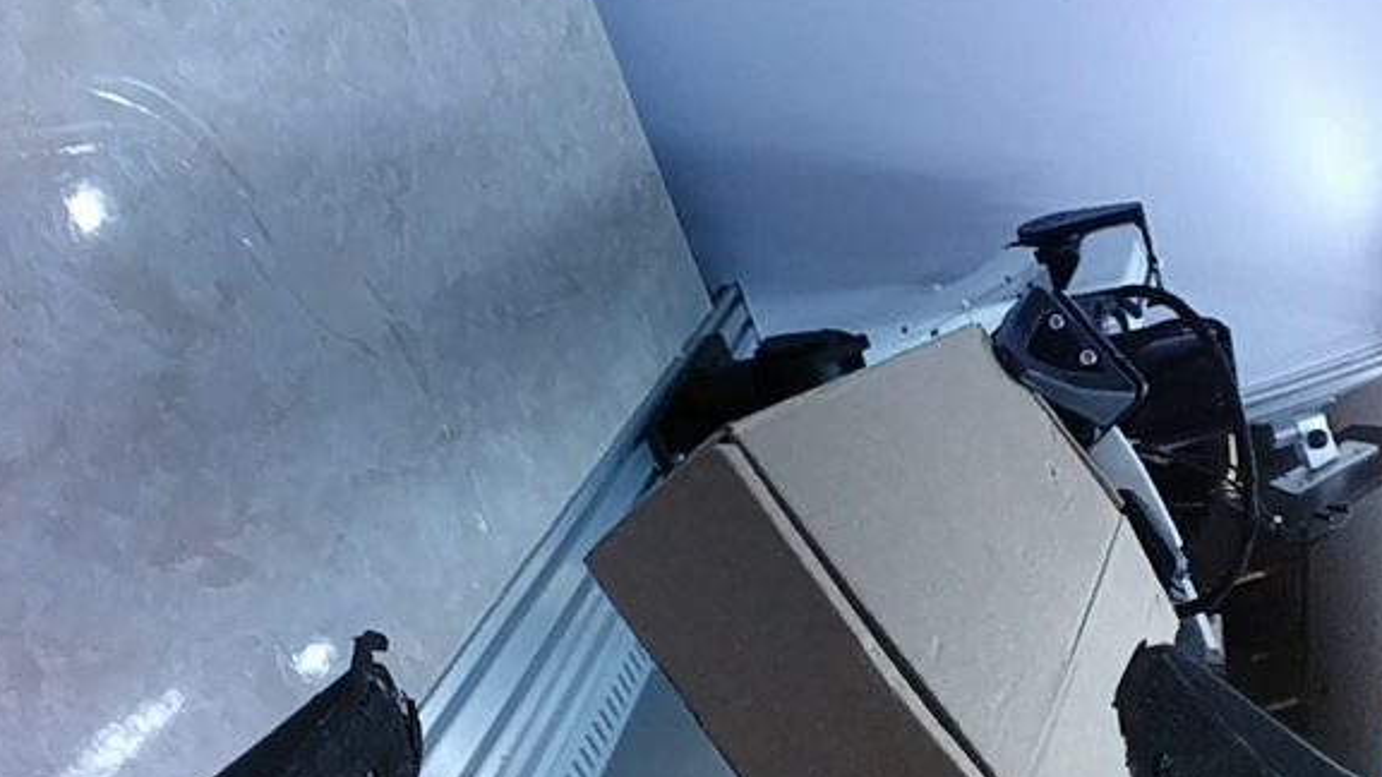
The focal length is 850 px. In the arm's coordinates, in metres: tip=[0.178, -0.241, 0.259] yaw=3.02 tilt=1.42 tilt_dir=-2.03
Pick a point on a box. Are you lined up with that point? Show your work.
Box: at (917, 579)
Where the gripper would land if lowered vertically: (24, 700)
Error right in the image ≈ 0.070 m
Error up in the image ≈ 0.043 m
Image right, in the arm's axes = (cos(yaw), sin(yaw)) = (cos(3.02), sin(3.02)) = (-0.993, 0.121)
Image up, in the arm's axes = (-sin(yaw), cos(yaw)) = (-0.121, -0.993)
Move = error right × image right + error up × image up = 0.070 × (-0.993, 0.121) + 0.043 × (-0.121, -0.993) = (-0.075, -0.034) m
Target = tip + move = (0.178, -0.241) + (-0.075, -0.034) = (0.103, -0.275) m
Distance to move = √((-0.075)² + (-0.034)²) = 0.082 m
Lined up (within 0.02 m)? 0.082 ≥ 0.02, so no
